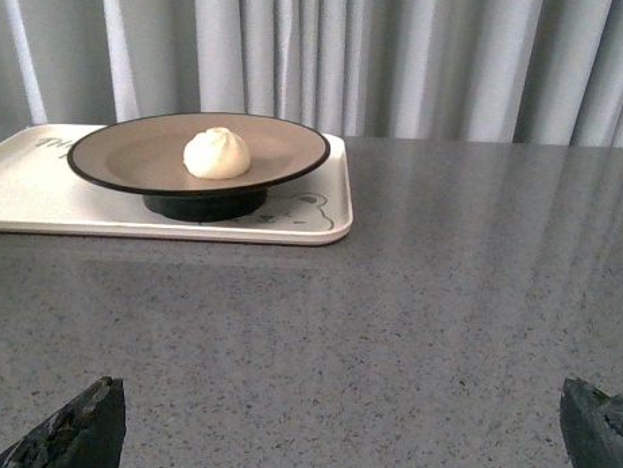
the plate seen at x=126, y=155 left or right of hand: left
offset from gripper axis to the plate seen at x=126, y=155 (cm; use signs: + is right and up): (-15.8, -8.3)
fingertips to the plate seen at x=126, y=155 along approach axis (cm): 40.3
